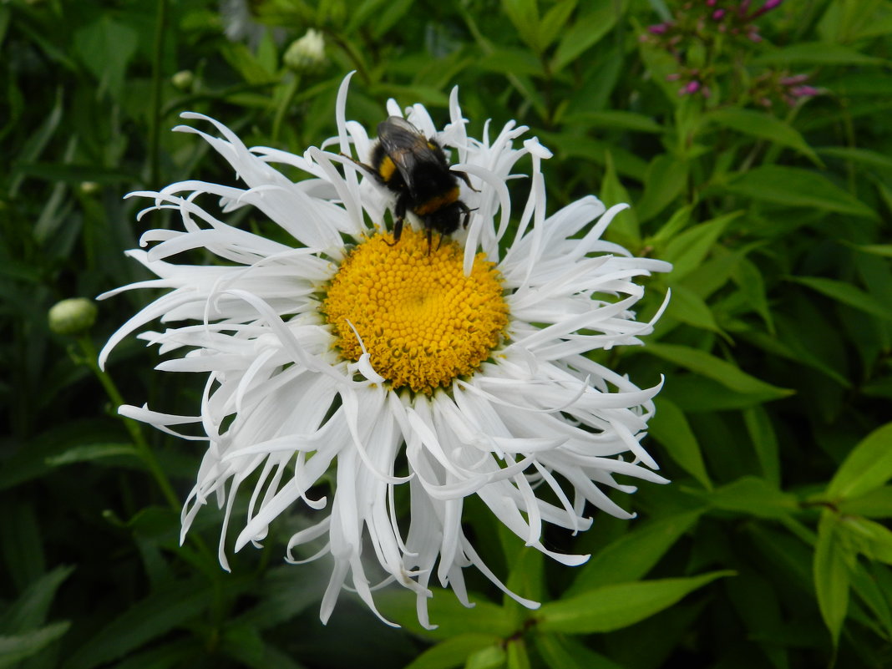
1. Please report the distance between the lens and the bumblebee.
about 19 cm
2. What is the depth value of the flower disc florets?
about 19 cm
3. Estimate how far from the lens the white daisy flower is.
about 18 cm
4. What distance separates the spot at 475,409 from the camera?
about 18 cm
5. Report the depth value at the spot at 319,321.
about 19 cm
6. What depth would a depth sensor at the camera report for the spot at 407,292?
about 19 cm
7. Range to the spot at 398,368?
about 18 cm
